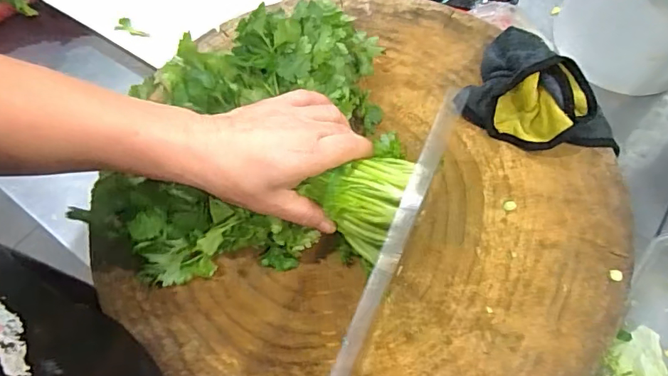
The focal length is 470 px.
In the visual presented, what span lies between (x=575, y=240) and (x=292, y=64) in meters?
0.276

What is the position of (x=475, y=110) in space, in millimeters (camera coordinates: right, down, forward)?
(133, -73, 433)

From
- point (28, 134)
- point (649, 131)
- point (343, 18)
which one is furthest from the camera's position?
point (649, 131)

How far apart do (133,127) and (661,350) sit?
19.38 inches

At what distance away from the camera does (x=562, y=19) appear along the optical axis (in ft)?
2.086

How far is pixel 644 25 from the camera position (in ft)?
1.655

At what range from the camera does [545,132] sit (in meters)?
0.413

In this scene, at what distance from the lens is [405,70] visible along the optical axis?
47.2 cm

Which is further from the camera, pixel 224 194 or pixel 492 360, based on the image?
pixel 492 360

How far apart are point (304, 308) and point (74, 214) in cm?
18.7

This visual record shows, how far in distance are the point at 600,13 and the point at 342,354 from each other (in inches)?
21.61

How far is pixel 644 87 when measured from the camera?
0.564 meters

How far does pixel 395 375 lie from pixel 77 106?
277 millimetres

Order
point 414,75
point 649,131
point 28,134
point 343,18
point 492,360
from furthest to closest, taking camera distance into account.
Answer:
point 649,131 > point 414,75 > point 343,18 > point 492,360 > point 28,134

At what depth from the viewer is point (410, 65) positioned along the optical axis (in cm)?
47.5

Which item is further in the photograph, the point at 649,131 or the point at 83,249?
the point at 649,131

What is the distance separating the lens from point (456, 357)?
34.8 cm

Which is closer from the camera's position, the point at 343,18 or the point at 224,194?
the point at 224,194

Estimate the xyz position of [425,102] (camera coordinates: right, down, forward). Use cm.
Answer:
(9.0, -8.3, 45.4)

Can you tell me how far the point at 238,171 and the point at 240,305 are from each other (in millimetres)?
117

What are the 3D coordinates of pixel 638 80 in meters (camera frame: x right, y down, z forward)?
(0.377, -0.132, 0.556)

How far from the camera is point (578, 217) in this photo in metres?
0.394

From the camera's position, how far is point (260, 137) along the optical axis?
31.4cm
